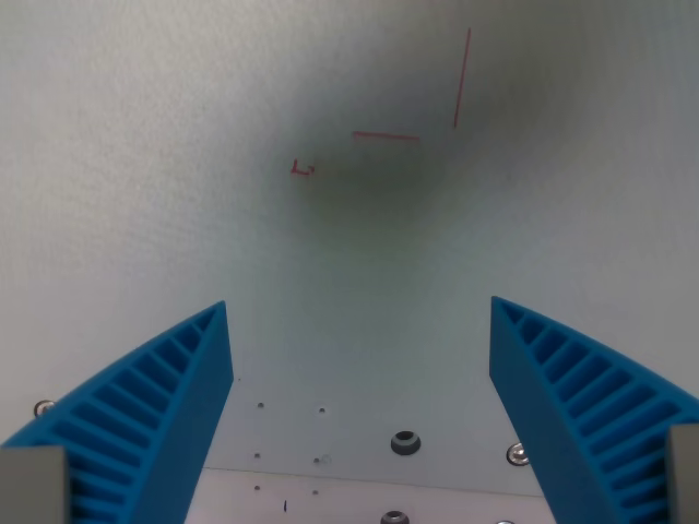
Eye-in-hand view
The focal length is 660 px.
depth to the surface at (169, 55) = 31 cm
measured depth of the surface at (665, 359) = 38 cm
direct distance the surface at (169, 55)–the surface at (486, 159) = 16 cm
the surface at (83, 301) distance from the surface at (665, 359) = 33 cm
the surface at (261, 112) to the surface at (240, 212) straight line = 5 cm
distance from camera to the surface at (83, 301) = 36 cm
